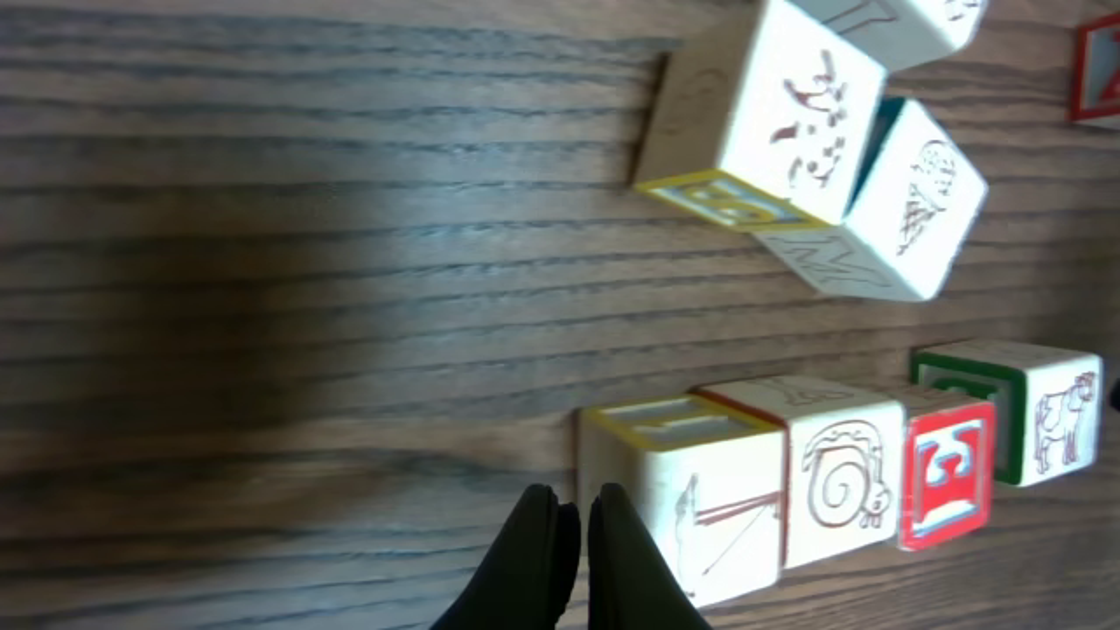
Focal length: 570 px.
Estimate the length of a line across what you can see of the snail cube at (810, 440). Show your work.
Physical size ≈ 3.8 cm
Edges: (791, 377), (845, 550)
Size in the image = √((845 - 791)² + (550 - 377)²) = 181 px
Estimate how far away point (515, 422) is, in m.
0.115
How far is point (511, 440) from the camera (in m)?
0.115
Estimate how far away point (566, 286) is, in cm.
11.6
